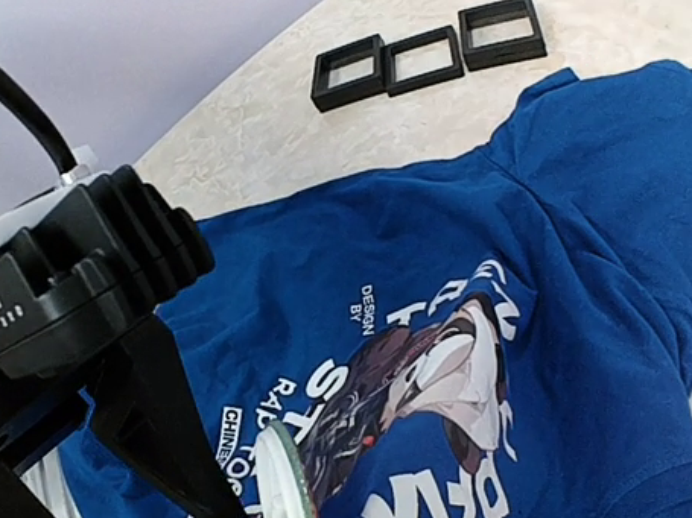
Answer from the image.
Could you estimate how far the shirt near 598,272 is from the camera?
Around 0.252 m.

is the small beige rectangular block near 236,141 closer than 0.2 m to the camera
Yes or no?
I can't tell, because I don't see any small beige rectangular block.

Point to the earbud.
This photo doesn't show any earbud.

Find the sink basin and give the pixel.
I can't tell, because I don't see any sink basin.

